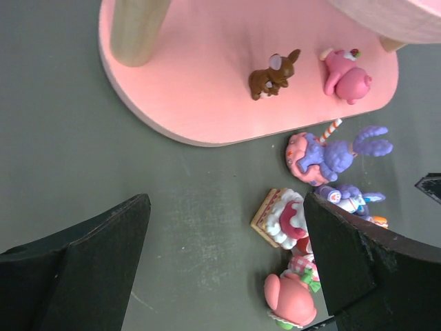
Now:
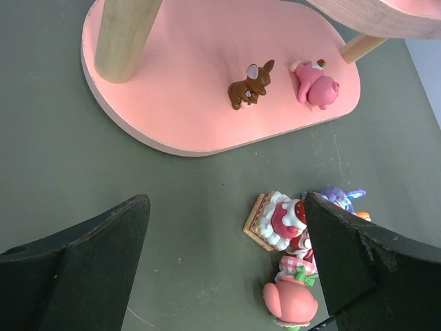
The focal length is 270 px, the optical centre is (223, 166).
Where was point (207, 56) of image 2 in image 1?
[229, 40]
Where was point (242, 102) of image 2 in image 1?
[262, 93]
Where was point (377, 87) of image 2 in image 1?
[418, 79]
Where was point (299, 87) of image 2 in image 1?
[327, 78]
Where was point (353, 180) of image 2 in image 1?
[375, 180]
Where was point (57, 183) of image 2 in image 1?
[69, 164]
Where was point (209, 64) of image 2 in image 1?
[231, 49]
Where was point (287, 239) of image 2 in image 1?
[294, 239]
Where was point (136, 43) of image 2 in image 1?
[150, 28]
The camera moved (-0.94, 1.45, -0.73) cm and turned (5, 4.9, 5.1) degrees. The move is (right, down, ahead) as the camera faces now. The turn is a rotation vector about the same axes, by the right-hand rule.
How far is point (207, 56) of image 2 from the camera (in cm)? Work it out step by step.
Same point in image 1: (229, 40)
Lens distortion: small
Without the rotation = (229, 40) rotated by (-5, -4.9, -5.1) degrees = (196, 68)
Shift in y = 68 − 56 = 12 px
Pixels from centre = 68 − 166 = -98 px
Depth = (focal length × move down − pixels from centre × move ahead) ÷ shift = (270 × 1.45 − (-98) × (-0.73)) ÷ 12 = (391.5 − 71.54) ÷ 12 = 319.96 ÷ 12 = 26.7 cm
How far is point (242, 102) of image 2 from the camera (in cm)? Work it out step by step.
Same point in image 1: (262, 93)
Lens distortion: small
Without the rotation = (262, 93) rotated by (-5, -4.9, -5.1) degrees = (233, 116)
Shift in y = 116 − 102 = 14 px
Pixels from centre = 116 − 166 = -50 px
Depth = (focal length × move down − pixels from centre × move ahead) ÷ shift = (270 × 1.45 − (-50) × (-0.73)) ÷ 14 = (391.5 − 36.5) ÷ 14 = 355 ÷ 14 = 25.4 cm
